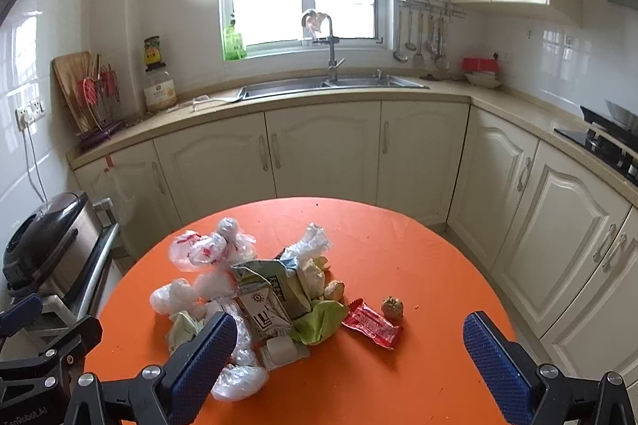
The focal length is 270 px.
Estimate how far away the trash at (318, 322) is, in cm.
27.5
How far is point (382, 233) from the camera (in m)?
0.413
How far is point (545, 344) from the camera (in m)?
0.823
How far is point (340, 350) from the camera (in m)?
0.269
